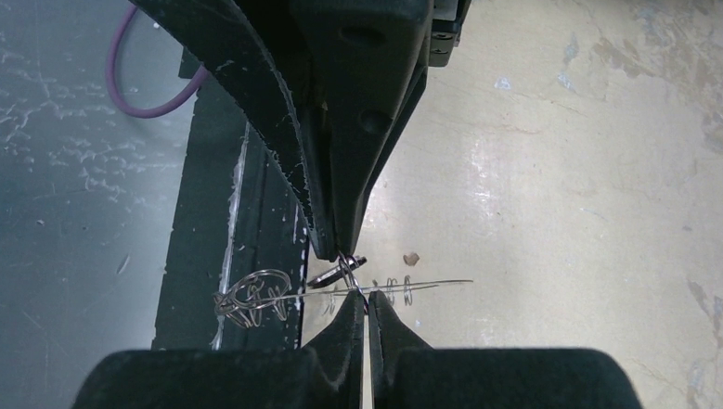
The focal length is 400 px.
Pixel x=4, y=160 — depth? ~0.336 metres.
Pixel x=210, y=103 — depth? ~0.368 metres.
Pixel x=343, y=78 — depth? ~0.087 metres.
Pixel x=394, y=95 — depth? ~0.091 metres.
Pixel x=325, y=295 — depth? ~0.338 metres.
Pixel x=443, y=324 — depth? ~0.342 metres.
